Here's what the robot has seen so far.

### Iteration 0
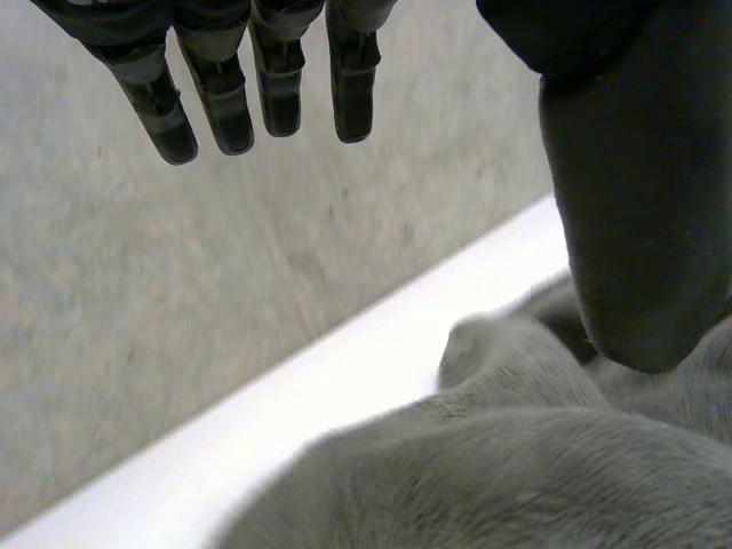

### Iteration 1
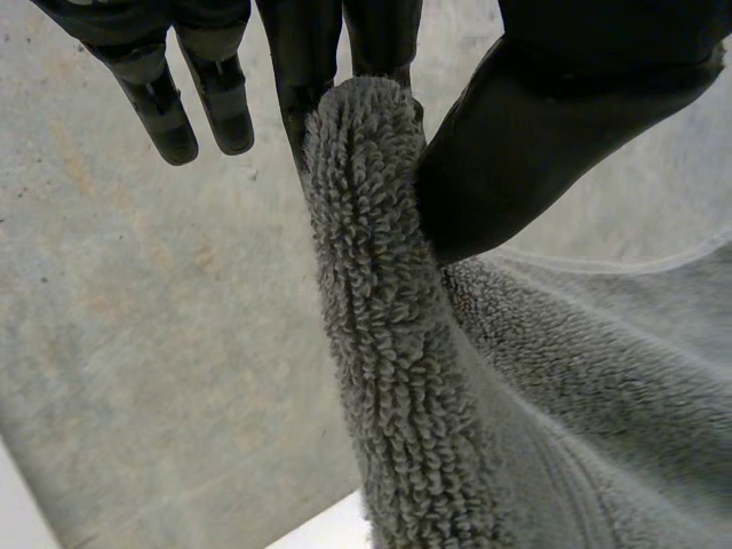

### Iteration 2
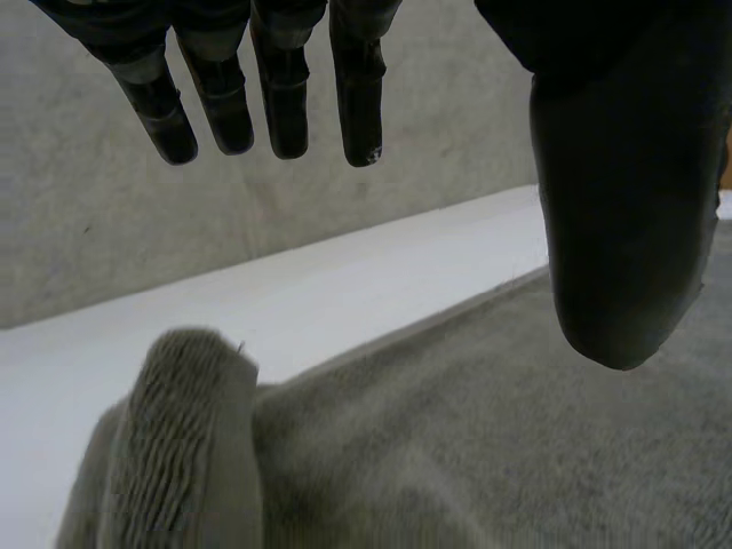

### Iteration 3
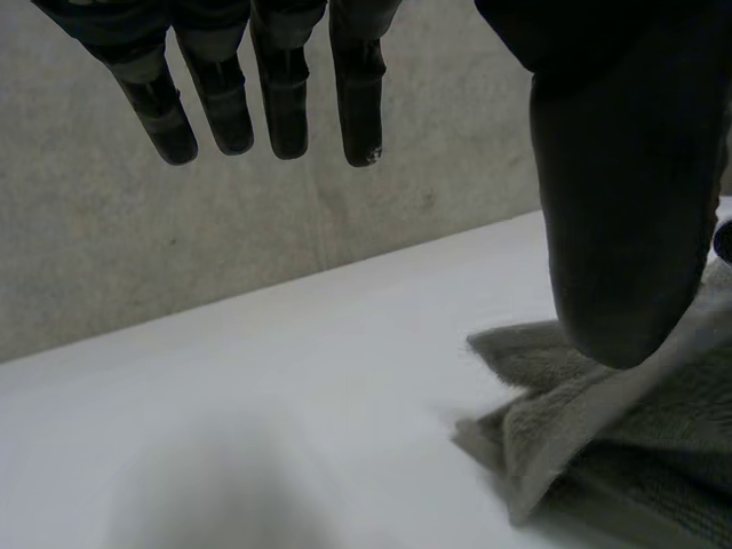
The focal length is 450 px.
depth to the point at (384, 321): 46.5 cm
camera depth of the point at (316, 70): 66.1 cm
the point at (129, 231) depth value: 59.2 cm
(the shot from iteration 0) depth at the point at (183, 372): 52.8 cm
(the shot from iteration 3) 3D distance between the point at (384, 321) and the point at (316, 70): 41.5 cm
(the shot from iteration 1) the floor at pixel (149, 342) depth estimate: 61.8 cm
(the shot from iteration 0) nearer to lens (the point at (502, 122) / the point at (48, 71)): the point at (48, 71)
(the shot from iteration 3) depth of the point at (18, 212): 53.6 cm
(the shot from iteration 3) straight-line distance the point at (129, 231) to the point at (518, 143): 68.8 cm
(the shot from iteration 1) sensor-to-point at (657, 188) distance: 85.8 cm
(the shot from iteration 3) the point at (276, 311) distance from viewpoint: 56.5 cm
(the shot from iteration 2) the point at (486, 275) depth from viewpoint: 47.2 cm
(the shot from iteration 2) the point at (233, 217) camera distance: 68.2 cm
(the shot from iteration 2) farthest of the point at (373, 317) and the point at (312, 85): the point at (312, 85)
